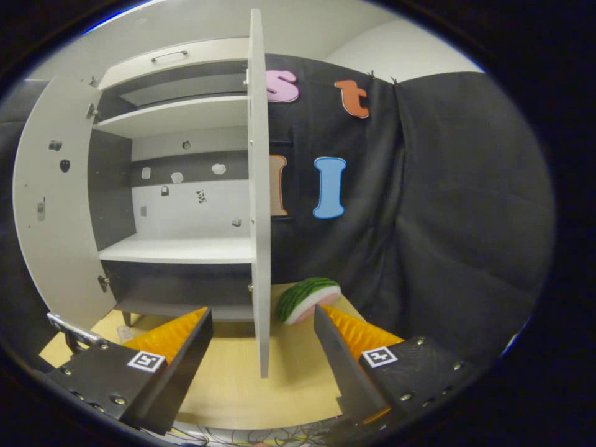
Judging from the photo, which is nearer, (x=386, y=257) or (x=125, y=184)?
(x=125, y=184)

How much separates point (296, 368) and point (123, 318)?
650 mm

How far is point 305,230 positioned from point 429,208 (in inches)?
25.87

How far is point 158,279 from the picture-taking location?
65.3cm

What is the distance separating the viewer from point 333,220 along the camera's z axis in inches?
36.16

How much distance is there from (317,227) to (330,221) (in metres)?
0.070

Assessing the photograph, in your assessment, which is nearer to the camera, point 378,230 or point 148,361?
point 148,361

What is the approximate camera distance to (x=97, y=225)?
0.364 metres

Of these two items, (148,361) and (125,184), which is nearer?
(148,361)

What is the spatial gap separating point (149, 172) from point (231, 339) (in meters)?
0.774

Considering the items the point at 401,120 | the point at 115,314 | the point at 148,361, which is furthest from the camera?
the point at 401,120

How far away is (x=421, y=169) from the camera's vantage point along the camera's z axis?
86.1 cm

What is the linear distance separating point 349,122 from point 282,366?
3.655ft

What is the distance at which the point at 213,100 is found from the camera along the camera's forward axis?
1.274 feet

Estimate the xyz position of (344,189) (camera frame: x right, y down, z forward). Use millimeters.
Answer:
(220, -175, 894)

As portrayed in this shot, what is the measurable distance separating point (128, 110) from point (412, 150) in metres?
1.340

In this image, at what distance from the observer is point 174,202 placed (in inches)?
25.57

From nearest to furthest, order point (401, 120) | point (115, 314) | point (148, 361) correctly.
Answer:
point (148, 361), point (115, 314), point (401, 120)

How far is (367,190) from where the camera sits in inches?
36.28

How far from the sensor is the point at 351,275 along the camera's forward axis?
1033 millimetres

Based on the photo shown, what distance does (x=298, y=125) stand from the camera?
0.755m

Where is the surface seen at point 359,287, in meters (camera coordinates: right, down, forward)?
(0.375, 0.419, 1.087)

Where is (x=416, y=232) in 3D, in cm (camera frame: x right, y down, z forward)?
(63.6, 4.8, 92.6)
